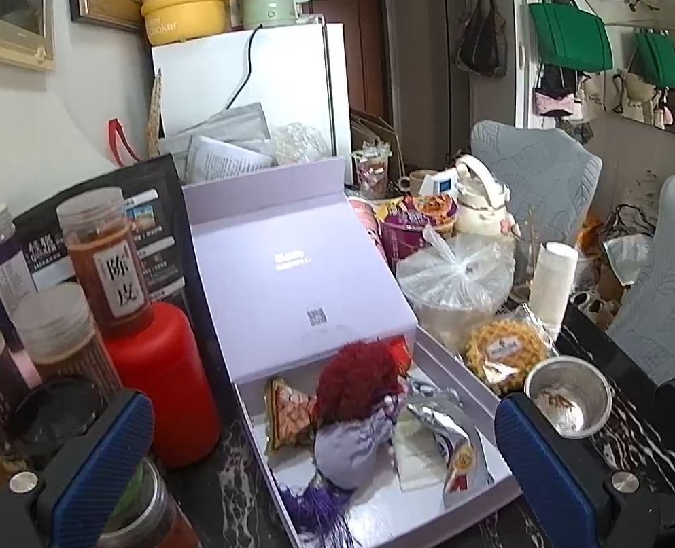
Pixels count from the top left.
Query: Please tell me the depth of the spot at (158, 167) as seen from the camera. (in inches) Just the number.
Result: 16.1
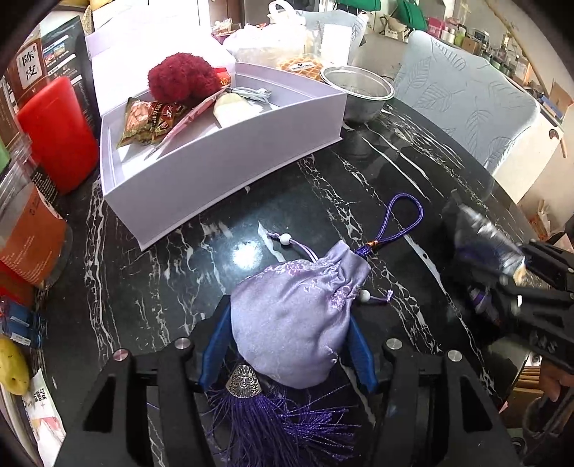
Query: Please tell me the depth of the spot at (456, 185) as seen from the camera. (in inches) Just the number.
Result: 7.6
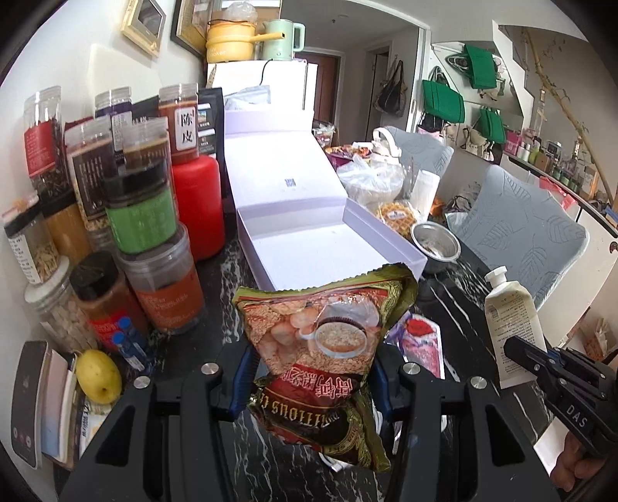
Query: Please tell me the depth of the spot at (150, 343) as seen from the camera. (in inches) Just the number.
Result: 8.9
